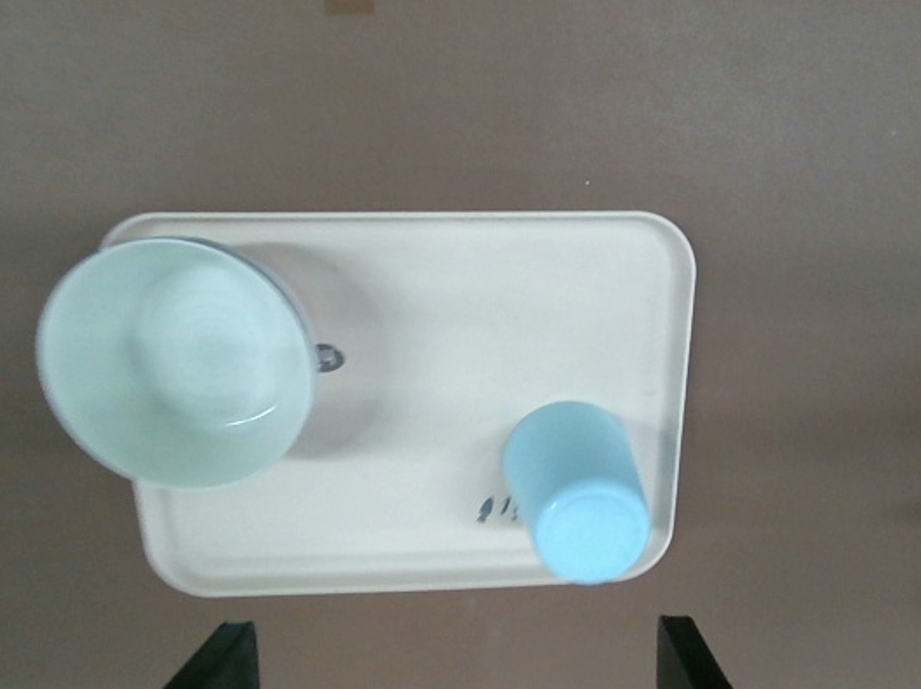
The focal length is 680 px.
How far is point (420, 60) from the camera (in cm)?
32.3
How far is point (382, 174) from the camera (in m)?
0.34
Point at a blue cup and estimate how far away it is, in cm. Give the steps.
Position in the image: (580, 512)
Edges: (517, 509), (638, 476)
Size in pixels = sqrt((638 - 517)^2 + (509 - 476)^2) = 125 px
Actual size ≈ 6.0 cm
Distance = focal length * actual size / size in pixels = 680 * 6.0 / 125 = 32.6 cm
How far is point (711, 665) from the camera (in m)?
0.13
